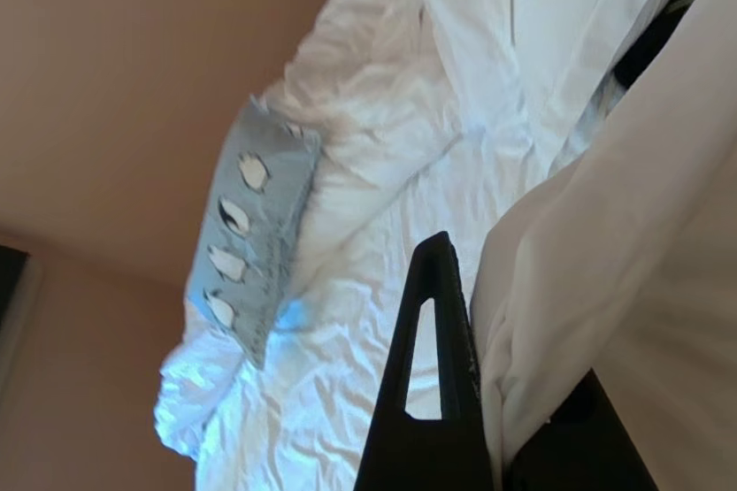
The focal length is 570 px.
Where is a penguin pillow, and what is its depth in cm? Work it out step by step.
Location: (270, 154)
Endpoints: (226, 330), (278, 115)
Size in pixels = sqrt((278 - 226)^2 + (330 - 115)^2) = 221 px
True size ≈ 52.1 cm
Depth = focal length * true size / size in pixels = 570 * 52.1 / 221 = 134.4 cm
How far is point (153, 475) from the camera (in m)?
2.39
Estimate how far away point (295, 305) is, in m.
1.46
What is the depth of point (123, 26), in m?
2.10
